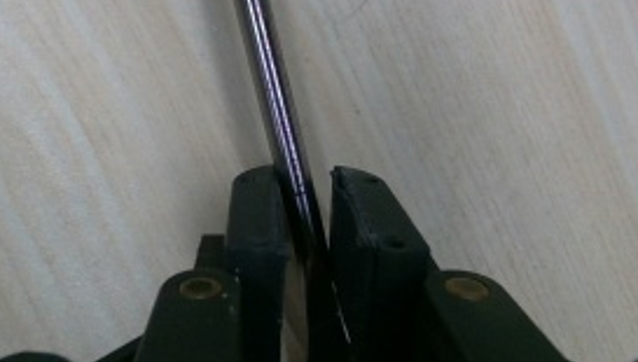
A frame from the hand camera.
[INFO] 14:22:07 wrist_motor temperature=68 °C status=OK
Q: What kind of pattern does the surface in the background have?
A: It has a pale wood-grain pattern with faint streaks.
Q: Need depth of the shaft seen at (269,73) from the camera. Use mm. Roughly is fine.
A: The image puts the shaft seen at (269,73) at a depth of 111mm.
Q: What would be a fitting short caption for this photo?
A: Metal rod between gripper jaws
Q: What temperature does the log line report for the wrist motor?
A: The log line reports a wrist motor temperature of 68 °C.
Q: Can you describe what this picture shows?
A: A shiny, thin metal rod sits between the two black jaws of a gripper, above a light wood-grain surface.
